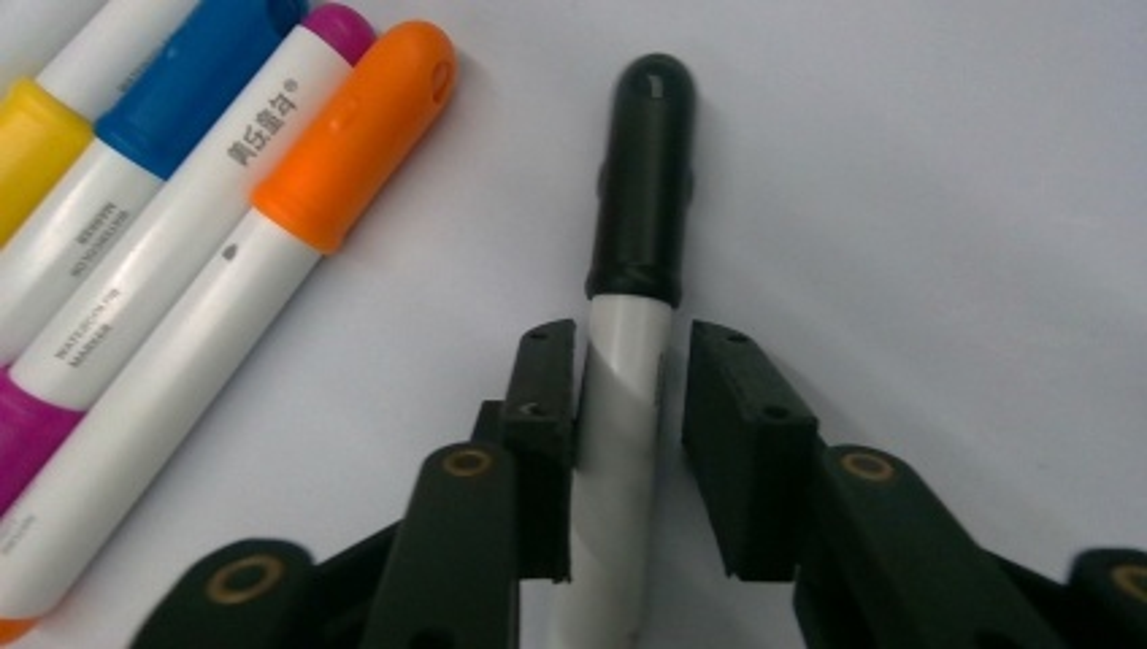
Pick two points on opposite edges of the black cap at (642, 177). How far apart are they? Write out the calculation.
Real size ≈ 1.7 cm
Opposite edges: (602, 173), (691, 182)
Size in the image = sqrt((691 - 602)^2 + (182 - 173)^2) = 89 px
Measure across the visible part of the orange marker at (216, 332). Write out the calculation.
Real size ≈ 1.4 cm
Opposite edges: (177, 302), (245, 355)
Size in the image = sqrt((245 - 177)^2 + (355 - 302)^2) = 86 px
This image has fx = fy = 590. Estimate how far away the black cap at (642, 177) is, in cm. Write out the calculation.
Distance = focal length * real size / size in the image = 590 * 1.7 / 89 = 11.3 cm
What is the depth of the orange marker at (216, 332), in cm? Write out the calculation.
Distance = focal length * real size / size in the image = 590 * 1.4 / 86 = 9.6 cm
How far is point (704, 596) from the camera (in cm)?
10.8
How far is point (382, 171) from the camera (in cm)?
11.0
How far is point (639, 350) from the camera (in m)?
0.085
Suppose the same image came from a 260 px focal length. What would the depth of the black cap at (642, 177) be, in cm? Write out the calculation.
Distance = focal length * real size / size in the image = 260 * 1.7 / 89 = 5.0 cm
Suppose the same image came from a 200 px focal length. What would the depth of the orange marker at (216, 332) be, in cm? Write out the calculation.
Distance = focal length * real size / size in the image = 200 * 1.4 / 86 = 3.3 cm
